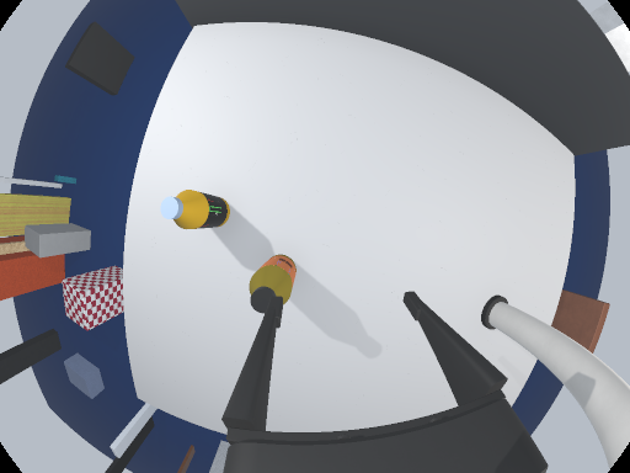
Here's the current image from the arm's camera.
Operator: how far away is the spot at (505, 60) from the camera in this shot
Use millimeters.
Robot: Approximately 302mm
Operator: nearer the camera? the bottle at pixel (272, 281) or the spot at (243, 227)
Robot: The bottle at pixel (272, 281)
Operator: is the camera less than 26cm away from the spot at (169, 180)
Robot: Nope
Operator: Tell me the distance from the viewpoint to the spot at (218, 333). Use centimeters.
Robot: Approximately 44.7cm
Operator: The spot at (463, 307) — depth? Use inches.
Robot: Approximately 18.0in
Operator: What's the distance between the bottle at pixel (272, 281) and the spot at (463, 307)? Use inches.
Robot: Approximately 17.7in
